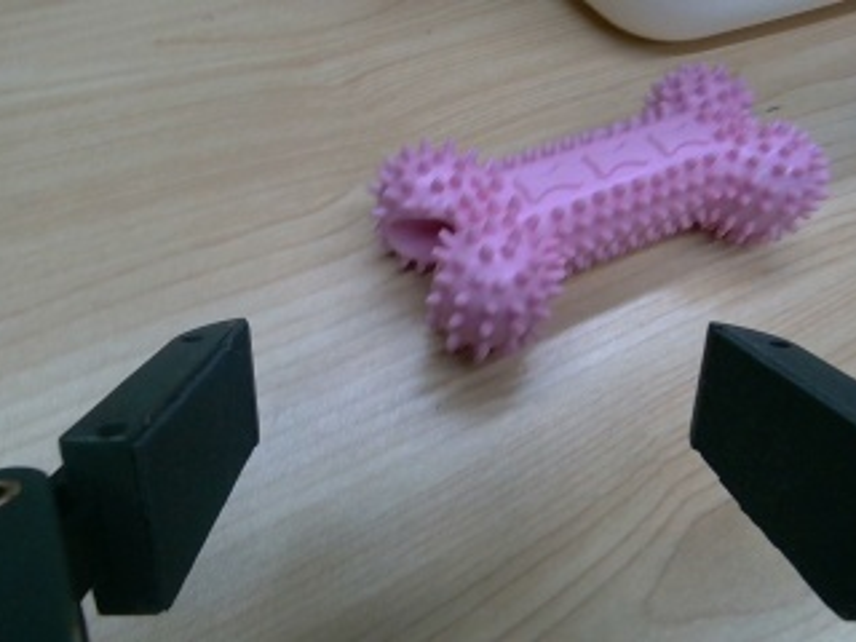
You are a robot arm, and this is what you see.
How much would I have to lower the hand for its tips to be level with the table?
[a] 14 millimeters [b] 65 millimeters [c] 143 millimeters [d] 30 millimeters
[d]
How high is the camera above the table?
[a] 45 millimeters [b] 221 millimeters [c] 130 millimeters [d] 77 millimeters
[c]
